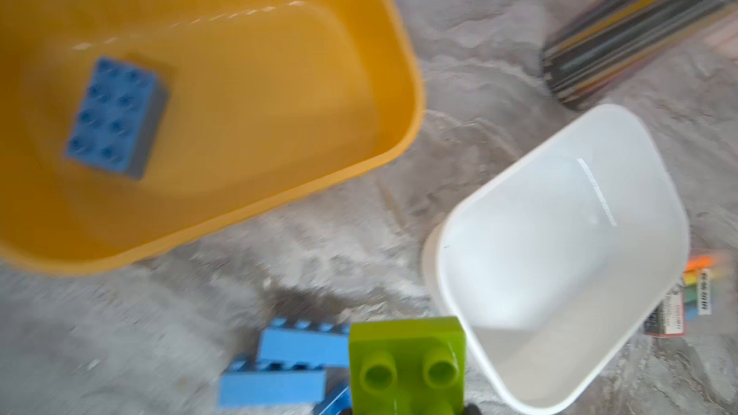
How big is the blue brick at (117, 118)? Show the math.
Actual size ≈ 6.4 cm
Endpoints: (101, 169), (134, 65)
Size in pixels = √((134 - 101)² + (169 - 65)²) = 109 px
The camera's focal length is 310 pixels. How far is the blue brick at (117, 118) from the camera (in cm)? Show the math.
Distance = focal length × actual size / size in pixels = 310 × 6.4 / 109 = 18.2 cm
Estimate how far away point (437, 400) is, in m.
0.084
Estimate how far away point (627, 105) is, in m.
0.368
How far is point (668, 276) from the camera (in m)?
0.279
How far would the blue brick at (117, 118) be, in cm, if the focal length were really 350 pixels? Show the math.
Distance = focal length × actual size / size in pixels = 350 × 6.4 / 109 = 20.6 cm
